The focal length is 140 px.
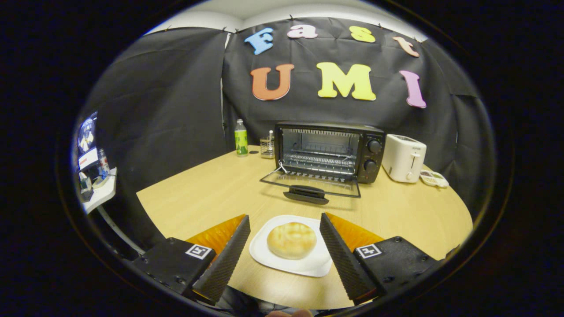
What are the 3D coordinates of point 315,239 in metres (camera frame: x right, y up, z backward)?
(0.049, -0.152, -0.196)

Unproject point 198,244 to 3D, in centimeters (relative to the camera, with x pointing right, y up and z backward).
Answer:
(-6.6, -7.3, -7.1)

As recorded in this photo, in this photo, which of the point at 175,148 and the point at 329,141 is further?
the point at 175,148

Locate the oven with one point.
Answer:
[328, 152]

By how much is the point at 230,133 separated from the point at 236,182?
0.684 metres

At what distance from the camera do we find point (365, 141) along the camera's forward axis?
1.132ft

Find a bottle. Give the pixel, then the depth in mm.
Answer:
(240,137), 639 mm

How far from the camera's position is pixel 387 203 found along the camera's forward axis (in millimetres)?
292

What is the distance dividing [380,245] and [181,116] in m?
1.020

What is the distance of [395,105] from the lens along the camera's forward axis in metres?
0.586

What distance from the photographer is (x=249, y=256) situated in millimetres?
180

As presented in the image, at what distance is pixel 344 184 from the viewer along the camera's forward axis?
41.1cm

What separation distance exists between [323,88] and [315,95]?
7.6cm

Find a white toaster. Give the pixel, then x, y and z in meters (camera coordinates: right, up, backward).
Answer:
[402,158], at (0.400, 0.006, -0.360)

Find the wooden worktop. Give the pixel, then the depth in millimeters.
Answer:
(211, 193), 371 millimeters

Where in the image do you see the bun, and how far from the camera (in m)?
(291, 239), 0.190 m

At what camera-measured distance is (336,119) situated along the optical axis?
2.441 ft

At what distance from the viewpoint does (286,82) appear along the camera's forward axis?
0.771 metres

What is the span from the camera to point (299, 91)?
76.7 cm

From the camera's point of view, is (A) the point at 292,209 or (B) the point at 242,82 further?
(B) the point at 242,82

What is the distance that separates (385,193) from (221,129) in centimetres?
104.6
